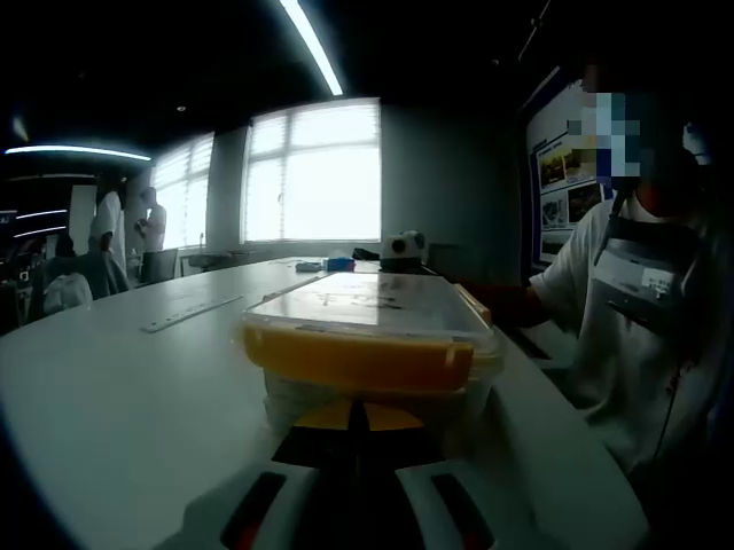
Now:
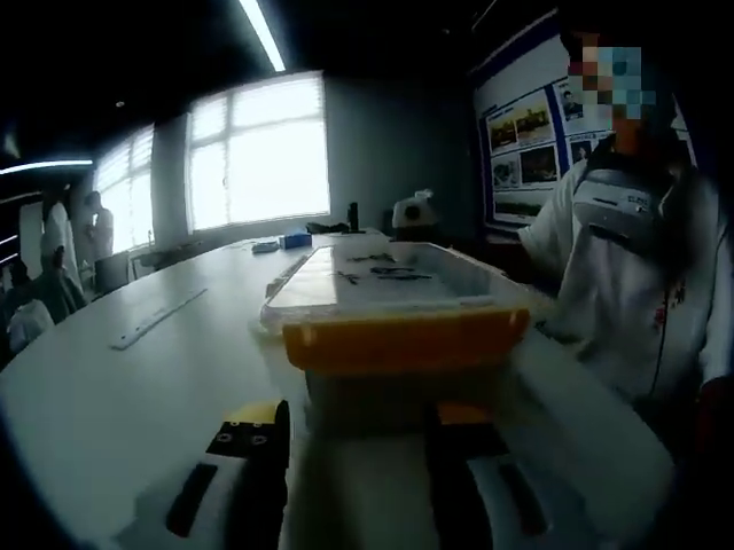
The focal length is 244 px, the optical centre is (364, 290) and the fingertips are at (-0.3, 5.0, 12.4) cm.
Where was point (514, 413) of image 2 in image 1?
[477, 452]
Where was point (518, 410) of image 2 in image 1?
[483, 451]
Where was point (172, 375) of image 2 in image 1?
[191, 363]
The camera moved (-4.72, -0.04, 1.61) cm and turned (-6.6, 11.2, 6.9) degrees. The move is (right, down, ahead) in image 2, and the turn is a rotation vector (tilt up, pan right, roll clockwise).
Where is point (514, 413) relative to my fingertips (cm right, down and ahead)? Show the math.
Match in image 1: (477, 452)
Lens distortion: too large to triangulate
Estimated depth ~ 13.9 cm
Right of the camera ~ 11.2 cm
Down from the camera ~ 9.1 cm
From the fingertips = (right, down, depth) - fingertips = (11.2, 9.1, 13.9) - (-0.3, 5.0, 12.4) = (11.5, 4.1, 1.5) cm
Would closing now pinch that exact spot? no
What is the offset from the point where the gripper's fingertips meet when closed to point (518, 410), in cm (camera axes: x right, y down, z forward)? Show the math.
Match in image 1: (483, 451)
Lens distortion: too large to triangulate
Estimated depth ~ 14.0 cm
Right of the camera ~ 11.7 cm
Down from the camera ~ 9.1 cm
From the fingertips = (right, down, depth) - fingertips = (11.7, 9.1, 14.0) - (-0.3, 5.0, 12.4) = (12.0, 4.1, 1.6) cm
Would closing now pinch that exact spot? no
